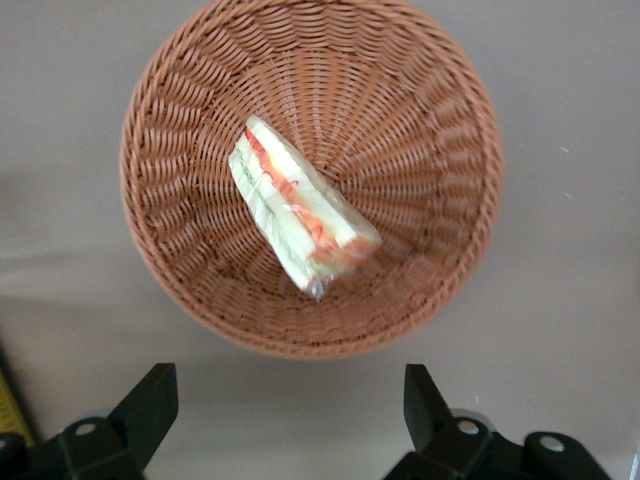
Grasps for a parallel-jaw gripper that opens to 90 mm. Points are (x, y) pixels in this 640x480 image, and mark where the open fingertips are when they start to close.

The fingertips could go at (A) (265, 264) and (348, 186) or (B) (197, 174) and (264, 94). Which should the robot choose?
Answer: A

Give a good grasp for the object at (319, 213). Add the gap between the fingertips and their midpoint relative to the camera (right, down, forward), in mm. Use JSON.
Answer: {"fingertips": [[266, 258], [334, 182]], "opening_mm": 69, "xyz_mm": [-15, -16, 256]}

